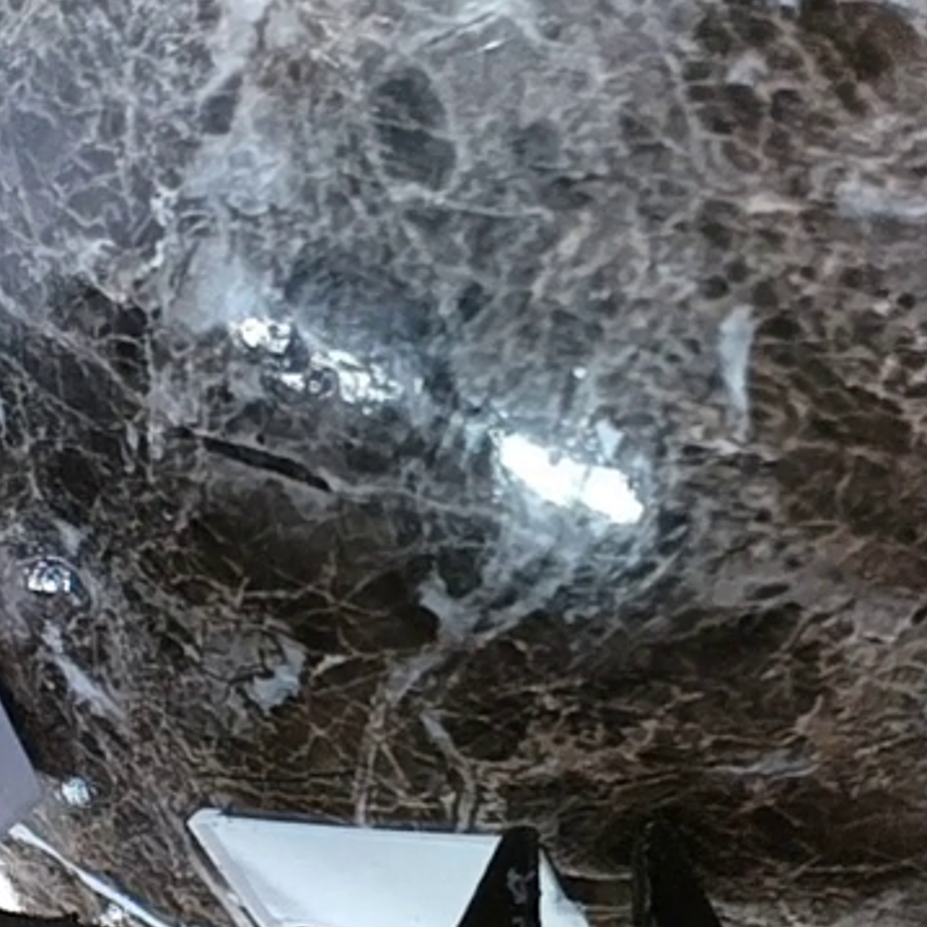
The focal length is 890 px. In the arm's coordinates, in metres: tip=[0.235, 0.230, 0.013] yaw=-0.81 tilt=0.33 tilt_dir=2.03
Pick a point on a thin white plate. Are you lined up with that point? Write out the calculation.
Thin white plate: pixel (387, 886)
Spot straight below the gripper: (596, 841)
Gap right in the image ≈ -0.031 m
Gap up in the image ≈ -0.023 m
Image right, in the arm's axes = (cos(yaw), sin(yaw)) = (cos(-0.81), sin(-0.81)) = (0.689, -0.724)
Image up, in the arm's axes = (-sin(yaw), cos(yaw)) = (0.724, 0.689)
Move = gap right × image right + gap up × image up = -0.031 × (0.689, -0.724) + (-0.023) × (0.724, 0.689) = (-0.038, 0.007) m
Target = tip + move = (0.235, 0.230) + (-0.038, 0.007) = (0.197, 0.237) m
Length of the move = √((-0.038)² + 0.007²) = 0.039 m
Lined up (within 0.02 m)? 0.039 ≥ 0.02, so no
